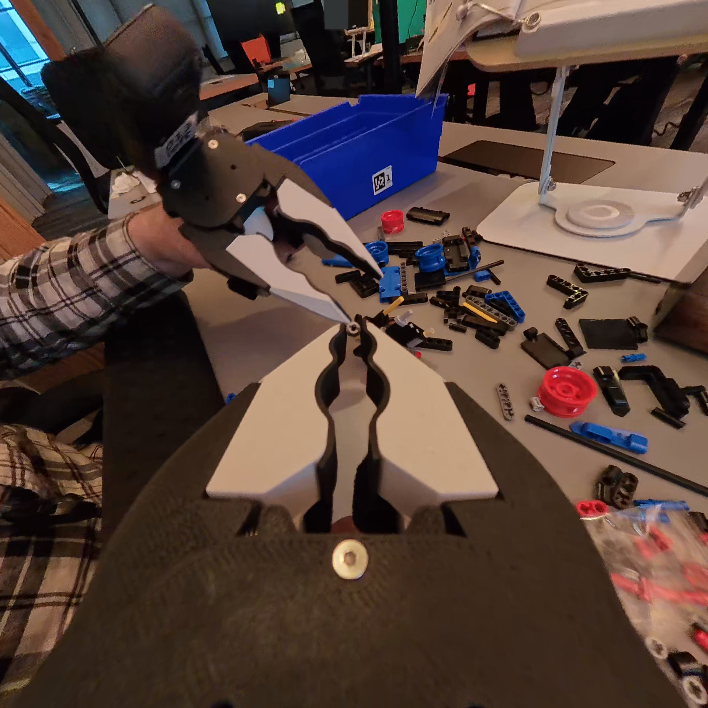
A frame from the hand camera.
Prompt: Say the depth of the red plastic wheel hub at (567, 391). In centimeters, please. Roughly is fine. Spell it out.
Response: Twenty-one centimetres.

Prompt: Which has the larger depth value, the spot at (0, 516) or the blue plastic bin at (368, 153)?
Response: The blue plastic bin at (368, 153).

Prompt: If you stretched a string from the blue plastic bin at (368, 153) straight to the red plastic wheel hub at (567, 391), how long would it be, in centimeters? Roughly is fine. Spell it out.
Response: Forty centimetres.

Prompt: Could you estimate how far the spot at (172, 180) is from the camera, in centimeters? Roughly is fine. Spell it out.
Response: Twenty centimetres.

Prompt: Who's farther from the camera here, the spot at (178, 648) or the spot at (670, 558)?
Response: The spot at (670, 558).

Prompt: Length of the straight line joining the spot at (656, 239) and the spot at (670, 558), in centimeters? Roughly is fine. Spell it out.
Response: Thirty-one centimetres.

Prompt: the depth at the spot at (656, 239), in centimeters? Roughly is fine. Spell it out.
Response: Thirty centimetres.

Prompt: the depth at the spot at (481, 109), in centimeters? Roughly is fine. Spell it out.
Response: Two hundred nine centimetres.

